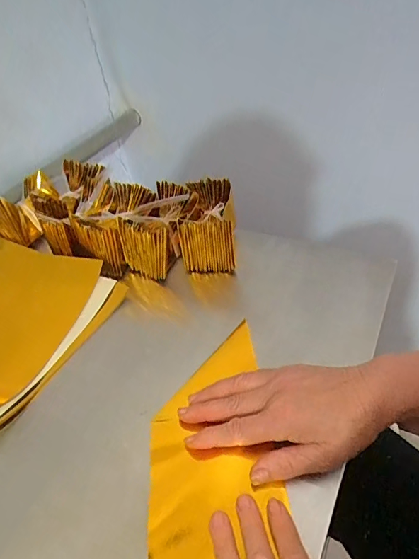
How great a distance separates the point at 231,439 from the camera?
1.132ft

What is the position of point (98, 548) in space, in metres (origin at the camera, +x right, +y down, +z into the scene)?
(-0.084, 0.204, 0.315)

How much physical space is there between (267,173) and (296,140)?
0.153 metres

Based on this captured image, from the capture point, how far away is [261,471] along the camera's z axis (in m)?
0.327

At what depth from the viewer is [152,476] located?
34.2 cm

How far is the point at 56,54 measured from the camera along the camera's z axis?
0.776 m

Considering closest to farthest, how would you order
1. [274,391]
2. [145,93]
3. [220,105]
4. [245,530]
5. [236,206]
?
[245,530] < [274,391] < [220,105] < [145,93] < [236,206]

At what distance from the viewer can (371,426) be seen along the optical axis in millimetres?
318

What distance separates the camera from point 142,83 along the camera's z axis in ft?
2.538

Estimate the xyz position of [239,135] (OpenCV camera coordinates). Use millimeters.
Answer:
(55, -264, 761)

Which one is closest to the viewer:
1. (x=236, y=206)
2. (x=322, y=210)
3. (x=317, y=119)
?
(x=317, y=119)

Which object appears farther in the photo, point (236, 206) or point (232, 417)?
point (236, 206)

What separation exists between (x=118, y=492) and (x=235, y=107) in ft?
1.942

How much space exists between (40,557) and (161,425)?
13.2 centimetres

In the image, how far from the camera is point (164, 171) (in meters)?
0.956

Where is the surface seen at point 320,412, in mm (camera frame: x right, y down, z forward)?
(87, 105, 326)

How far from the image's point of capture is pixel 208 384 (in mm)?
399

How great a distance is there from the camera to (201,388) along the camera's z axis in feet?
1.304

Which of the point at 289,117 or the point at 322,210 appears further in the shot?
the point at 322,210

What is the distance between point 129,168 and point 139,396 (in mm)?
666

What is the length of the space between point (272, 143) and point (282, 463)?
1.853ft

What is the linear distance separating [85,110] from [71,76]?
68 millimetres
